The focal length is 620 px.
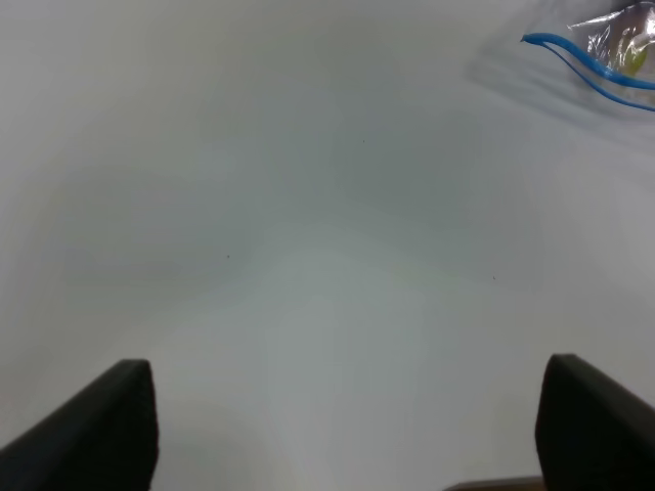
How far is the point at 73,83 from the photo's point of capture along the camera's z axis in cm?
51.7

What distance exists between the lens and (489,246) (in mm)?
424

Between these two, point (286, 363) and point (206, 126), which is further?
point (206, 126)

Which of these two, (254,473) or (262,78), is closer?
(254,473)

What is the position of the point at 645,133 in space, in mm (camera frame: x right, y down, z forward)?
(251, -85, 494)

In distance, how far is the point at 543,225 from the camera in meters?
0.436

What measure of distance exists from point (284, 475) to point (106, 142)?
0.939ft

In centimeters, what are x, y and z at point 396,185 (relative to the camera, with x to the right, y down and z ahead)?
(5.2, -4.1, 45.6)

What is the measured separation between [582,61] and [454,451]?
0.360 meters

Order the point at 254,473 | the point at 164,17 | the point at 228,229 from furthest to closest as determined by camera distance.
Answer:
the point at 164,17 > the point at 228,229 > the point at 254,473

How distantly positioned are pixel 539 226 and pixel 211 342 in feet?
0.776

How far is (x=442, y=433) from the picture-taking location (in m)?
0.343

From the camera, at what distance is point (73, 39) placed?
55.3cm

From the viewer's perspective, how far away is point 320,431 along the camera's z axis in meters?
0.343

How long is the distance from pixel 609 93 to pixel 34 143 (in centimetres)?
45.9

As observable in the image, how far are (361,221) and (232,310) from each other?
0.364ft

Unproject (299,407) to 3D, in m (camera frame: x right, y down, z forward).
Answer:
(-0.015, 0.093, 0.351)

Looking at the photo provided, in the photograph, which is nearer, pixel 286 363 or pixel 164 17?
pixel 286 363

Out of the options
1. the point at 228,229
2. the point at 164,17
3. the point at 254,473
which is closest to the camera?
the point at 254,473

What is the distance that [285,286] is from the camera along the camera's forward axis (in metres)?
0.400

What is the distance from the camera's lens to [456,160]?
1.550 feet

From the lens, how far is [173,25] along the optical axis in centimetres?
56.8

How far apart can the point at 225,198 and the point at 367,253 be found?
0.110 meters
